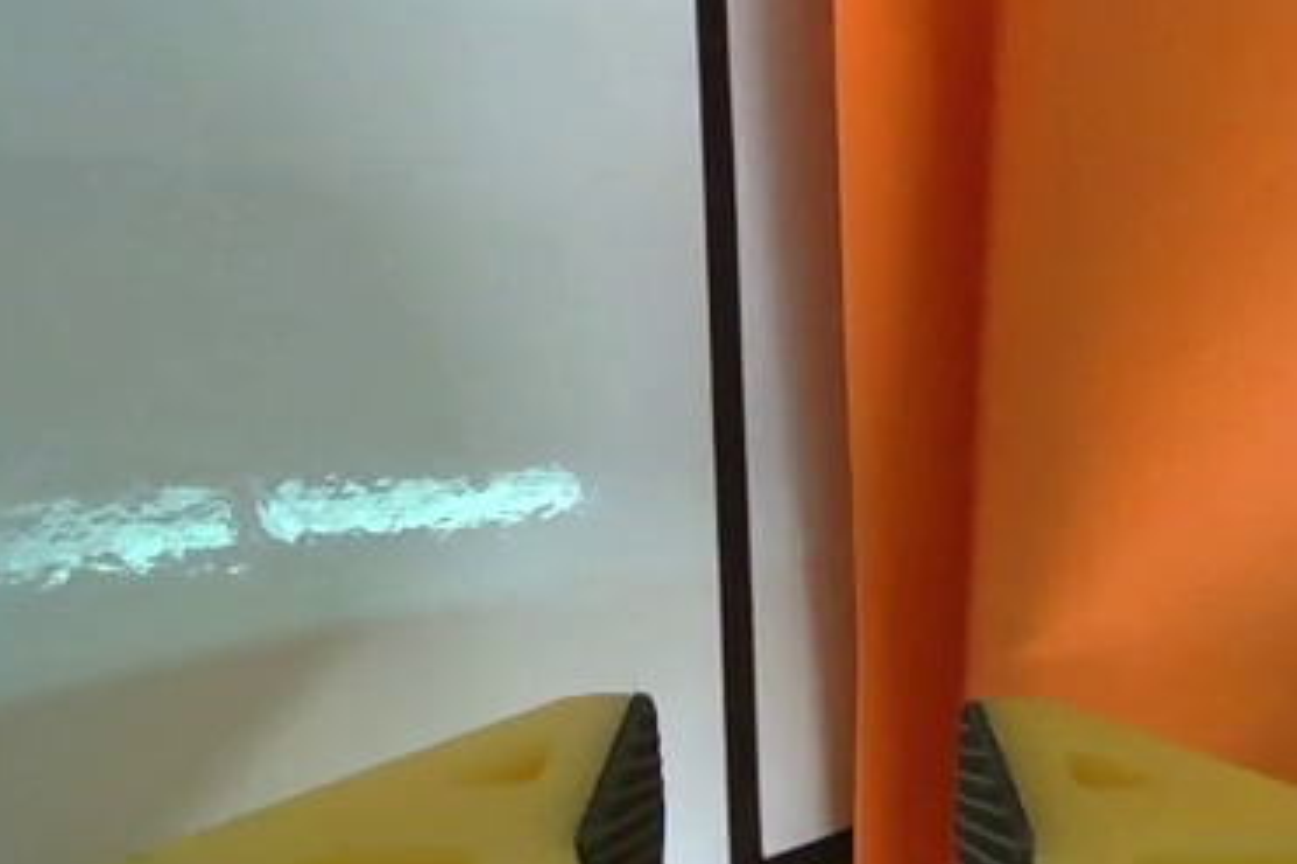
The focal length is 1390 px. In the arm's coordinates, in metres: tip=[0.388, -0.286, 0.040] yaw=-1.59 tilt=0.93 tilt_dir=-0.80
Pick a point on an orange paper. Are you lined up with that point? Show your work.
Orange paper: at (1235, 477)
Going straight down, the gripper lands at: (561, 702)
Gap right in the picture ~ 0.039 m
Gap up in the picture ~ 0.019 m
Picture right, in the arm's axes = (cos(yaw), sin(yaw)) = (cos(-1.59), sin(-1.59)) = (-0.019, -1.000)
Picture up, in the arm's axes = (-sin(yaw), cos(yaw)) = (1.000, -0.019)
Move = gap right * picture right + gap up * picture up = 0.039 * (-0.019, -1.000) + 0.019 * (1.000, -0.019) = (0.018, -0.039) m
Goal = tip + move = (0.388, -0.286) + (0.018, -0.039) = (0.406, -0.325) m
Length of the move = sqrt(0.018**2 + (-0.039)**2) = 0.043 m
Lined up (within 0.02 m)? 0.043 >= 0.02, so no
